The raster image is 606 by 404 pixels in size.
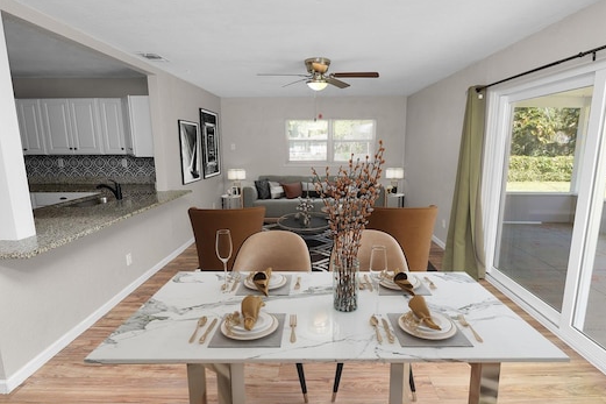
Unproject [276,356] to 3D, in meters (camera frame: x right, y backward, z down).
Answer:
(-0.08, -1.07, 0.50)

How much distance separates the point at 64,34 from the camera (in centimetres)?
243

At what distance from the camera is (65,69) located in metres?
3.94

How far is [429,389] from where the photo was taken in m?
1.94

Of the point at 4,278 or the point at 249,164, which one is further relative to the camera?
the point at 249,164

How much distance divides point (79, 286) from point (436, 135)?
14.9ft

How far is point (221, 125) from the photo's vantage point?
6488mm

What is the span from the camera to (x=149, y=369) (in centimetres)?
219

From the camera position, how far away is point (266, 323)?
1.23m

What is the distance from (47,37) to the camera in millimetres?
2777

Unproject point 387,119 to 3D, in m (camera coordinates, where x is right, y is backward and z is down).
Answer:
(1.69, -6.33, -1.64)

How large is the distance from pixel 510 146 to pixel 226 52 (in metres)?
2.95

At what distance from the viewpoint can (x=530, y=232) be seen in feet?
12.6

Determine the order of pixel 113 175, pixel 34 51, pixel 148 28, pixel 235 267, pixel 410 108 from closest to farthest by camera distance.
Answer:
pixel 235 267
pixel 148 28
pixel 34 51
pixel 113 175
pixel 410 108

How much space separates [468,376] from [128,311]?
2.71 meters

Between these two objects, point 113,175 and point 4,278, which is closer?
point 4,278

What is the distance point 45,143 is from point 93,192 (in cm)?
91

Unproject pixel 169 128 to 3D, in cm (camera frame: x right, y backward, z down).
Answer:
(-163, -403, -90)

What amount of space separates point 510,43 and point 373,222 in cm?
197

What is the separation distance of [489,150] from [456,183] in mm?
474

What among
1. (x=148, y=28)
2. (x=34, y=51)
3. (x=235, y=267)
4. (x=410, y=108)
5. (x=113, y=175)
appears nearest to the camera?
(x=235, y=267)

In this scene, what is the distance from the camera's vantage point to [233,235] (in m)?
2.97
